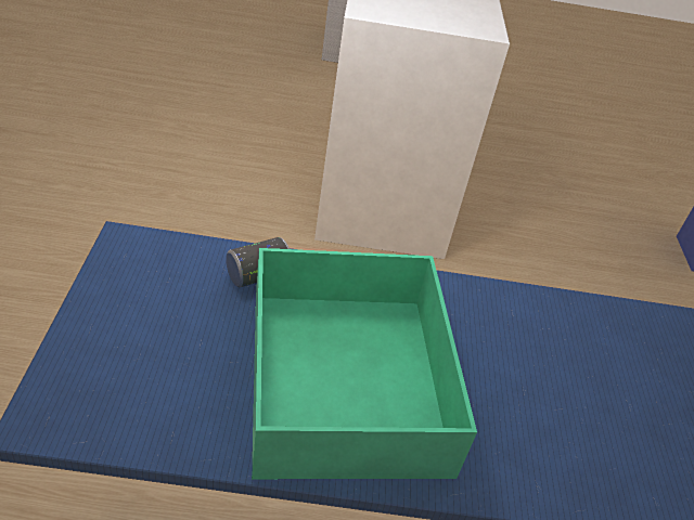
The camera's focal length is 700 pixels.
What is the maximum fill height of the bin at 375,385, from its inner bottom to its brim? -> 120 millimeters
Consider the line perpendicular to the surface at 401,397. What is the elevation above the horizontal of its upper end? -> 90°
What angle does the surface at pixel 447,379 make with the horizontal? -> 90°
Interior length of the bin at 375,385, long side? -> 368 millimeters
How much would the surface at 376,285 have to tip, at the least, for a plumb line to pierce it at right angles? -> 90°
